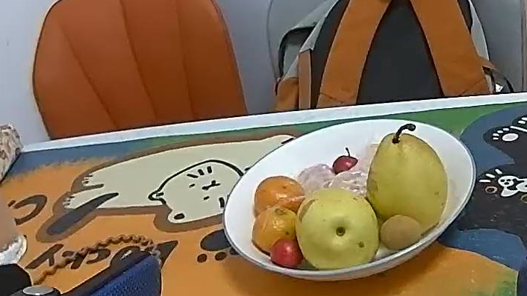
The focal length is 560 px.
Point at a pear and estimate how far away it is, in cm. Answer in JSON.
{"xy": [409, 181], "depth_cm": 38.6}
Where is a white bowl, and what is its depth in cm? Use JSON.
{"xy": [326, 144], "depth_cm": 52.9}
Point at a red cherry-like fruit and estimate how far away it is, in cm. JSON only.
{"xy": [284, 255], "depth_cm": 39.8}
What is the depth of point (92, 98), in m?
1.217
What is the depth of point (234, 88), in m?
1.213
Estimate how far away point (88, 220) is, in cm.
57.0
